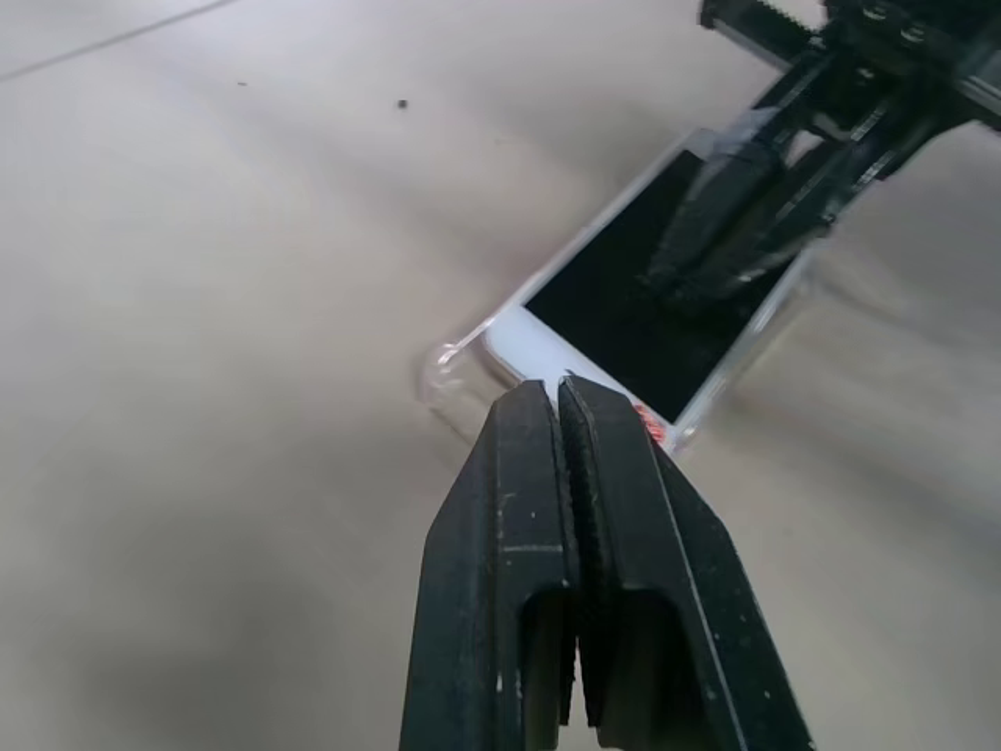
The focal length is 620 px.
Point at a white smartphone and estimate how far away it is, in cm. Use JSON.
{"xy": [582, 319], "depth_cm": 16.5}
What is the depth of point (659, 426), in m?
0.15
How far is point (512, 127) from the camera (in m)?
0.21
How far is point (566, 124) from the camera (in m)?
0.21
